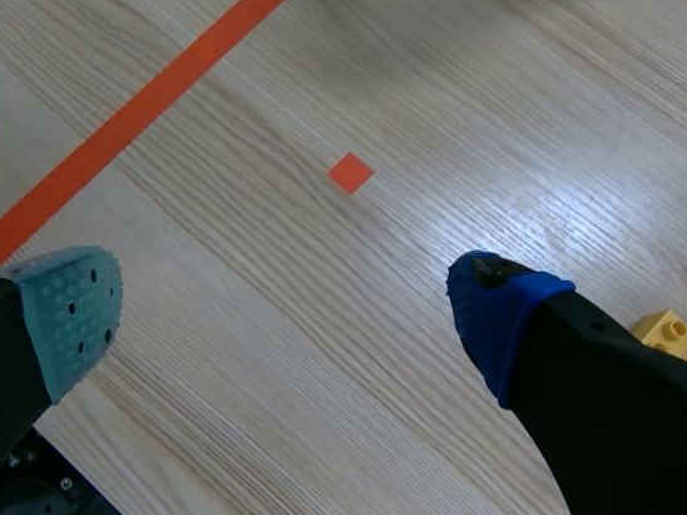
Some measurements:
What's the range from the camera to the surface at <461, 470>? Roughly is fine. ~25 centimetres.
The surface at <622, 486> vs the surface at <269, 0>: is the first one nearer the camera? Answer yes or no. Yes.
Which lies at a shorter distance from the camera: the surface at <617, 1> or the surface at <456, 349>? The surface at <456, 349>.
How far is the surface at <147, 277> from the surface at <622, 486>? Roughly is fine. ~24 centimetres.
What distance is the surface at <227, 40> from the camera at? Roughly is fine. ~30 centimetres.
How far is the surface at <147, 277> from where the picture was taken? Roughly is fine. ~26 centimetres.
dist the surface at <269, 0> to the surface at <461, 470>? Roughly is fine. ~30 centimetres.
